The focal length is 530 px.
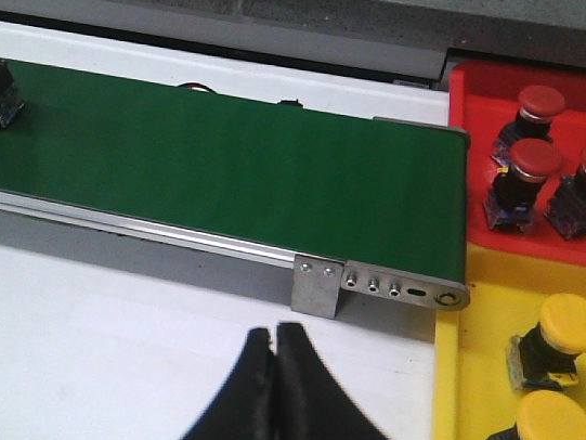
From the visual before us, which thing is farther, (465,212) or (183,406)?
(465,212)

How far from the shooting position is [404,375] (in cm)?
37.4

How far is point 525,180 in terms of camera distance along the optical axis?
41.0 centimetres

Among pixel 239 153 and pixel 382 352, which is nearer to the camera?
pixel 382 352

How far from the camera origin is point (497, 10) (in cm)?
51.6

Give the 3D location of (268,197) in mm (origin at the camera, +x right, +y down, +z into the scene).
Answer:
(-18, -16, 382)

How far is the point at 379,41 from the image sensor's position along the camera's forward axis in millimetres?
564

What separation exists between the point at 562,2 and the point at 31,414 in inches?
22.68

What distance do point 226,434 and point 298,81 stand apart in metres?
0.549

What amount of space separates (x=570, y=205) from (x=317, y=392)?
16.44 inches

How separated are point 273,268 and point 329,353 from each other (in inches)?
3.34

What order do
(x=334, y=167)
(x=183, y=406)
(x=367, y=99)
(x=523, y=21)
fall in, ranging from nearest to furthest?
1. (x=183, y=406)
2. (x=334, y=167)
3. (x=523, y=21)
4. (x=367, y=99)

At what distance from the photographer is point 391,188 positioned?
39.3cm

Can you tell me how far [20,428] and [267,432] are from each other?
1.079 ft

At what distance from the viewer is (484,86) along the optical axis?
57.2cm

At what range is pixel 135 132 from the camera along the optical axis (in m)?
0.421

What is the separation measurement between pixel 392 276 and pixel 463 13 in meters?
0.302

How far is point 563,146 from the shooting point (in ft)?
1.747

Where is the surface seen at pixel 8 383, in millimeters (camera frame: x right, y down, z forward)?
(-193, 111, 357)

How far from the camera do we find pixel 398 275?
343mm

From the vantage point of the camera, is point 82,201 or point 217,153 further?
point 217,153

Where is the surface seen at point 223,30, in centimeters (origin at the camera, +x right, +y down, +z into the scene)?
(-7.8, -21.2, 59.9)

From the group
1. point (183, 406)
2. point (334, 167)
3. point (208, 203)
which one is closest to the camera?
point (183, 406)
